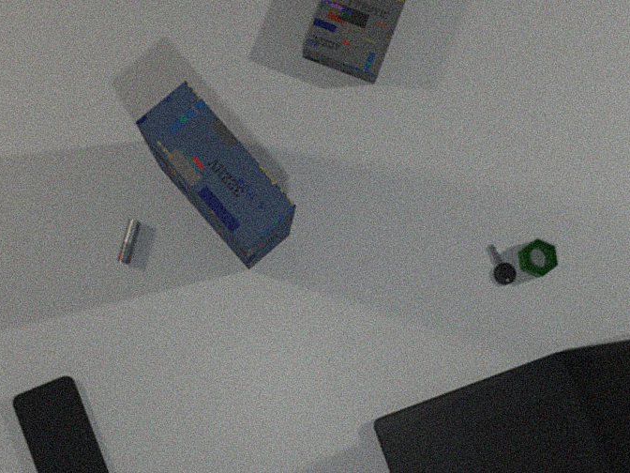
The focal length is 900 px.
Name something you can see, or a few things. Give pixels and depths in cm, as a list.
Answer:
- box (217,175): 84.2 cm
- battery (129,242): 102.5 cm
- key (502,268): 105.8 cm
- nut (547,254): 105.4 cm

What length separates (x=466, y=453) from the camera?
3.343ft

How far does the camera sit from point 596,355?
97.7 cm

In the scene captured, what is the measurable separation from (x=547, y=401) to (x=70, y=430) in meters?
0.539

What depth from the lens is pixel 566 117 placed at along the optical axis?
1.090 meters

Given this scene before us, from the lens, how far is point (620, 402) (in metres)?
0.963

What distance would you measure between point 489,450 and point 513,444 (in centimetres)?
2.8

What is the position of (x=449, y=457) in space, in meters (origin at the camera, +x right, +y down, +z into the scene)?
(0.151, 0.249, 1.017)

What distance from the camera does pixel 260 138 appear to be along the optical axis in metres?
1.064

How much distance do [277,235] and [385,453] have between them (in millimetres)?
283

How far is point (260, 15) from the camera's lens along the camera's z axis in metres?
1.084

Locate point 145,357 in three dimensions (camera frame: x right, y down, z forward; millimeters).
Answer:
(-193, 137, 1023)

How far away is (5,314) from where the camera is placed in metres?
1.020

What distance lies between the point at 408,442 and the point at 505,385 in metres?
0.130

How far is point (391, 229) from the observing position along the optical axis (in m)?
1.059
